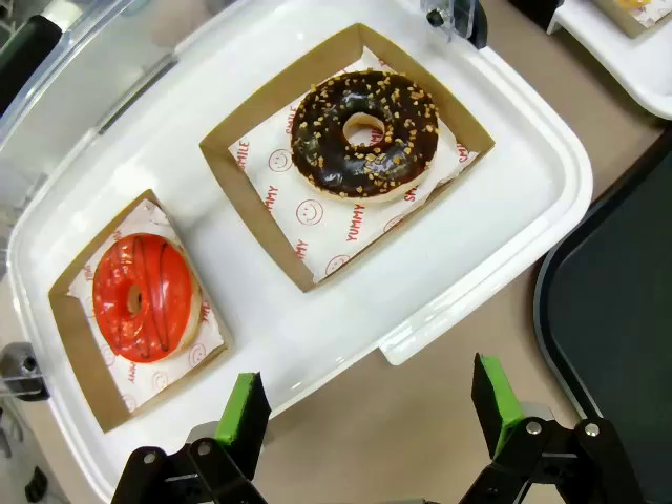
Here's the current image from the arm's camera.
Distance from the red-iced donut at (146, 297) to the spot at pixel (172, 58), in m? -> 0.209 m.
Judging from the image, how far is the spot at pixel (492, 435) from the spot at pixel (318, 270), in m? -> 0.161 m.
depth of the red-iced donut at (146, 297)
I need it in m. -> 0.230 m.
Let me check the distance from the spot at pixel (243, 254) to the spot at pixel (78, 460). I need it in m. -> 0.245 m.
Based on this photo, what's the distance between the spot at pixel (355, 406) and the spot at pixel (382, 444), in m? -> 0.032 m.
